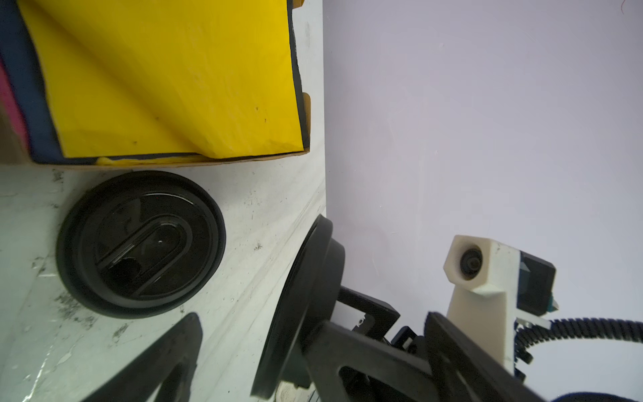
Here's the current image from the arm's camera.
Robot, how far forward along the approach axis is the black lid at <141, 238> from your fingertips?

5.2 centimetres

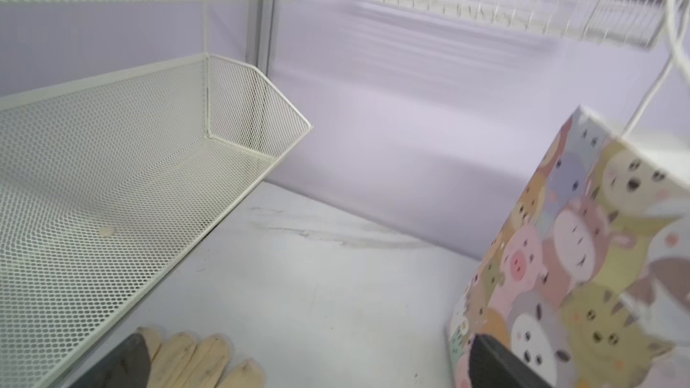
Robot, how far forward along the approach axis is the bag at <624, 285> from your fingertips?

6.9 centimetres

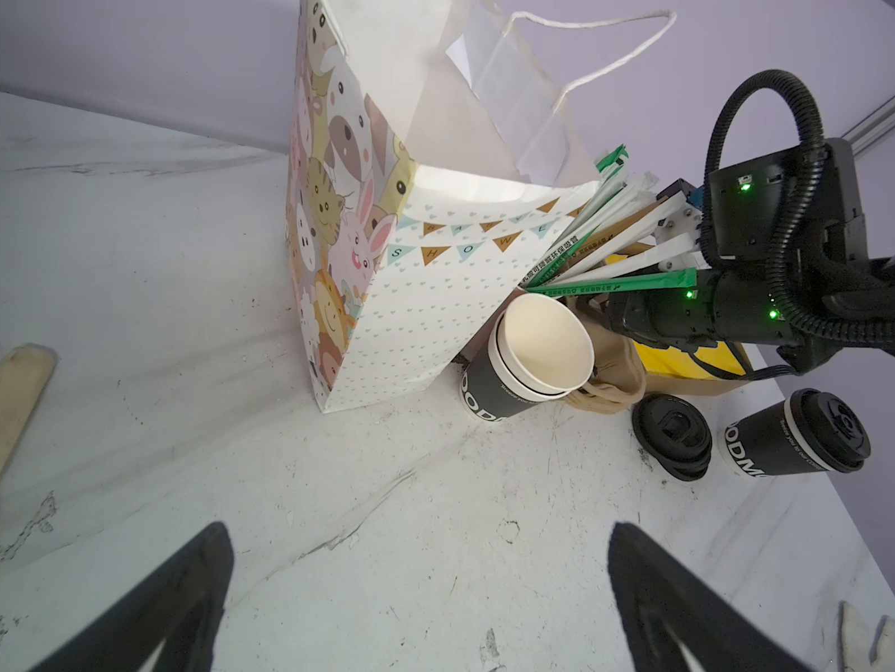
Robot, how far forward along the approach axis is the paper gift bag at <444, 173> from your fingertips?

10.4 centimetres

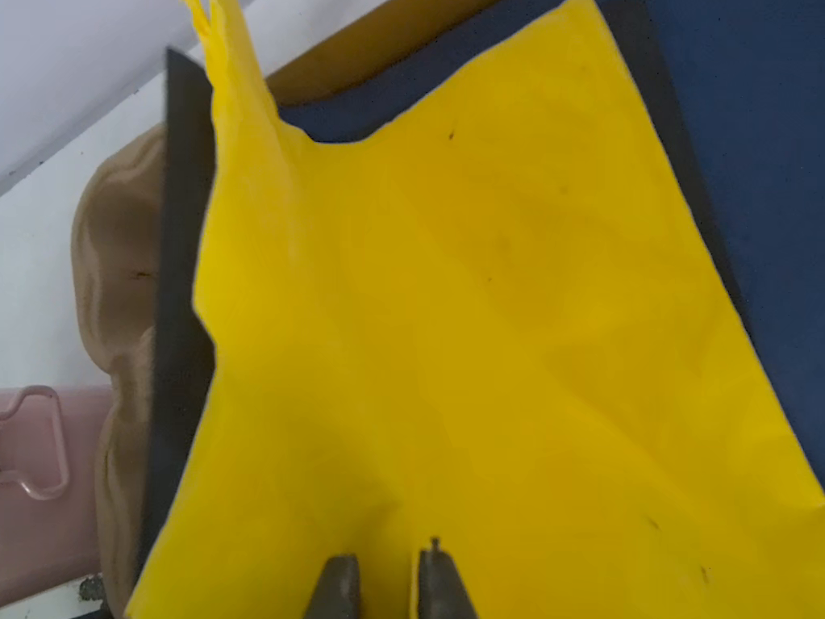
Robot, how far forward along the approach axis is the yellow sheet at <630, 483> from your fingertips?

4.8 centimetres

